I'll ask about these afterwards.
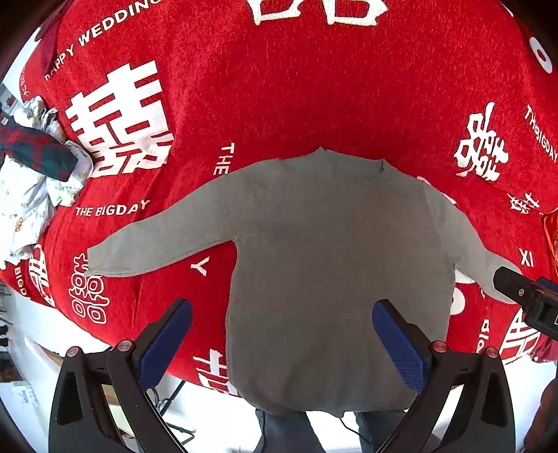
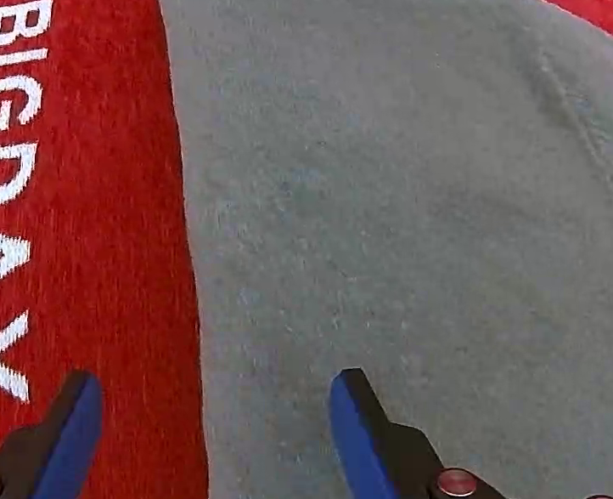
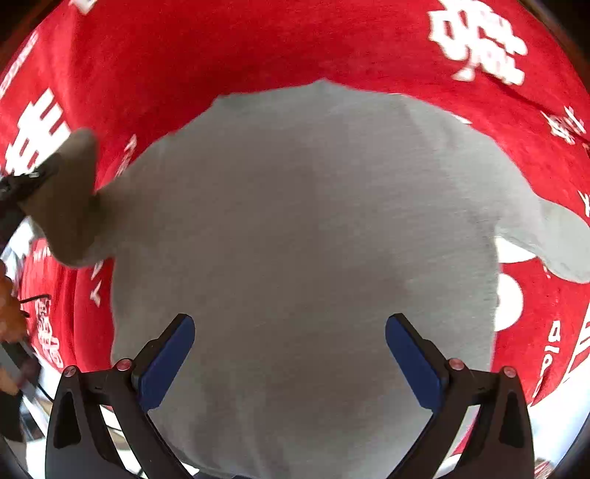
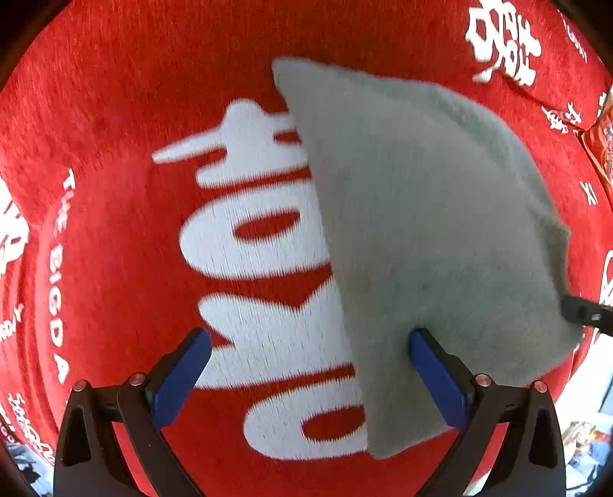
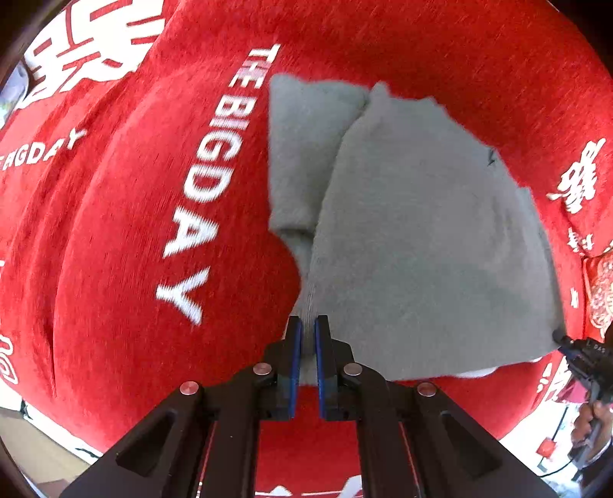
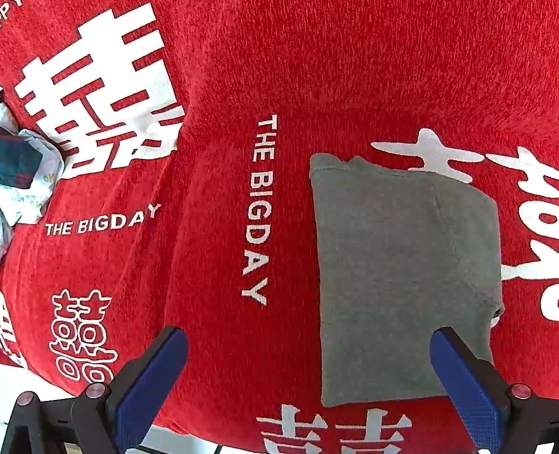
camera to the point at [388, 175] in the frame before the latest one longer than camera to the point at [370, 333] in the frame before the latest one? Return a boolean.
True
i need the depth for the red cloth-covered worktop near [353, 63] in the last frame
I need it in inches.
12.7 inches.
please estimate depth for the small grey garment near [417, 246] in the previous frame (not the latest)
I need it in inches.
6.5 inches.
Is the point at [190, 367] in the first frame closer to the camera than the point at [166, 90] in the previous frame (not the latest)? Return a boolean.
False
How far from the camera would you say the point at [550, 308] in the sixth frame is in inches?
10.6 inches.
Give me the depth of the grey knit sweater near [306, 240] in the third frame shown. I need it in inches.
7.6 inches.
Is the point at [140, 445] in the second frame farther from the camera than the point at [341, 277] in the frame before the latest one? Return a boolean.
True
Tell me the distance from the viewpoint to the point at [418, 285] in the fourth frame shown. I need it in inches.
4.8 inches.
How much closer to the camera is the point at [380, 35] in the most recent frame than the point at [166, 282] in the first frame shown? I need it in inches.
3.0 inches.
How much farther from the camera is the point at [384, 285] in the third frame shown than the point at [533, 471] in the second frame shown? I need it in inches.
1.0 inches.
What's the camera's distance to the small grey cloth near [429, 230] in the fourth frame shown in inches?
5.0 inches.
